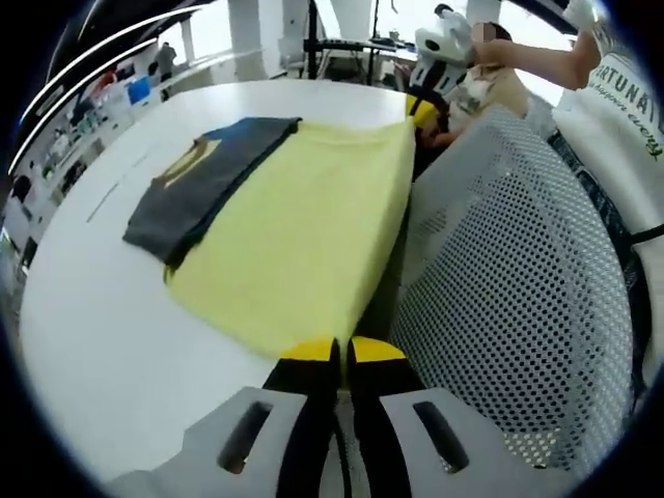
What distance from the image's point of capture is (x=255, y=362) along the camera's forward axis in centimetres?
14.7

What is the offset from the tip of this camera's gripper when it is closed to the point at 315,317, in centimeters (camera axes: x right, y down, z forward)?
(-1.4, -0.2, 1.5)

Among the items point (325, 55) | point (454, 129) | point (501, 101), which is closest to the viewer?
point (501, 101)

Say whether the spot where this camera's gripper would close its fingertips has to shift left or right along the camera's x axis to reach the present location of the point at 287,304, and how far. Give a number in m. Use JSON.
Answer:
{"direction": "left", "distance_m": 0.037}

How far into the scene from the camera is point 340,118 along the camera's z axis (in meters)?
0.377

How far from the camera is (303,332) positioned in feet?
0.446

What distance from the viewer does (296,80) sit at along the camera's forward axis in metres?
0.588

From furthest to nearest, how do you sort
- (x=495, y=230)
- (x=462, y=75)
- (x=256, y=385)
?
(x=462, y=75)
(x=256, y=385)
(x=495, y=230)

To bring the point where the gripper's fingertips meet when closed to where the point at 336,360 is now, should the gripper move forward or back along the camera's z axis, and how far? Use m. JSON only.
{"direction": "back", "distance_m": 0.027}

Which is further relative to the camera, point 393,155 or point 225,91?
point 225,91

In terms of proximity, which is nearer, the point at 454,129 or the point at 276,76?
the point at 454,129

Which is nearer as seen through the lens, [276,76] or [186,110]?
[186,110]

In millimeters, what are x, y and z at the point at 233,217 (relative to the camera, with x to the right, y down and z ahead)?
(-120, -30, 224)

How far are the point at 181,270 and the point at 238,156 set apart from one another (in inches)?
7.55

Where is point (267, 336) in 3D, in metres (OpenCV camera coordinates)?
(-0.056, 0.069, 0.148)

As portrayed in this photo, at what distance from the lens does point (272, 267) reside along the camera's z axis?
0.586ft

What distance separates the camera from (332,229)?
0.632 feet

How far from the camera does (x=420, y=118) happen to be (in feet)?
0.895

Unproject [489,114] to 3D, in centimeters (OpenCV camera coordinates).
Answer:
(12.4, -10.9, 13.0)

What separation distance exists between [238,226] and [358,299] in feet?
0.507

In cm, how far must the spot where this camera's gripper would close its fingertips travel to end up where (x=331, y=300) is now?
2.5

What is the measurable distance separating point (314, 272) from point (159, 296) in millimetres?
175

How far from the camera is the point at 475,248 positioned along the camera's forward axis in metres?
0.116

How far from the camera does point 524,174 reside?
0.306 ft

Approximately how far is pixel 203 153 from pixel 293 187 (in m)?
0.216

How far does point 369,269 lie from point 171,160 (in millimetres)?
424

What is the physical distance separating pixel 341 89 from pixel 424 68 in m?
0.345
